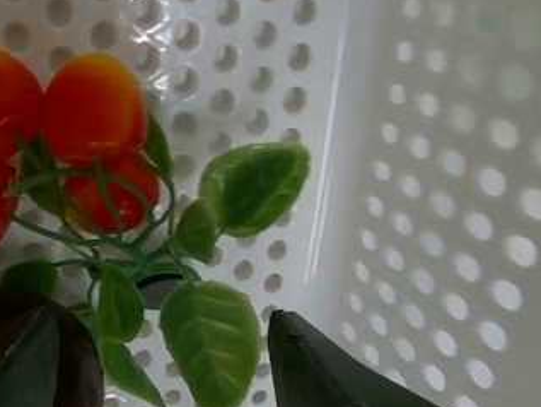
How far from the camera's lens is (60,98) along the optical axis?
0.465ft

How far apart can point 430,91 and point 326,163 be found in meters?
0.040

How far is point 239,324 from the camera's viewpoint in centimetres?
15.1

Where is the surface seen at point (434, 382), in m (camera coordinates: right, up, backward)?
(0.044, -0.048, -0.184)

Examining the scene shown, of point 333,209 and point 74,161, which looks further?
point 333,209

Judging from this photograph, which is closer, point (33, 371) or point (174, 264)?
point (33, 371)

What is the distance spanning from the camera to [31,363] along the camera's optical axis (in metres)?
0.113

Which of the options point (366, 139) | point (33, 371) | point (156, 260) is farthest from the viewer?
point (366, 139)

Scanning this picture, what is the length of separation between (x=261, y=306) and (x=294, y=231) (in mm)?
28

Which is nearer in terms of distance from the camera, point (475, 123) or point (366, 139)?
point (475, 123)

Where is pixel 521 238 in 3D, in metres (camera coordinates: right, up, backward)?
(0.055, -0.008, -0.156)

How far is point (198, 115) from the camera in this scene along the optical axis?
18.2cm

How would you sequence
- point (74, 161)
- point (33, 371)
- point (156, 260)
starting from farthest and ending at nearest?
point (156, 260)
point (74, 161)
point (33, 371)

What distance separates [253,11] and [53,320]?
0.307 feet

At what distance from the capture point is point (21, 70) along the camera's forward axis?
14.4 cm

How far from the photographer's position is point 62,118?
141mm

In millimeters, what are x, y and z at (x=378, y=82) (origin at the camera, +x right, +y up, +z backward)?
(28, 32, -189)

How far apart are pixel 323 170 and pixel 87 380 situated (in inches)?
3.59

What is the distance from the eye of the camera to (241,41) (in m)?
0.178

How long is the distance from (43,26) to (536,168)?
11.6cm

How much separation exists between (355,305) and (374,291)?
0.038ft

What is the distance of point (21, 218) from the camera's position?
17.4cm

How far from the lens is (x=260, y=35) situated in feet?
0.587
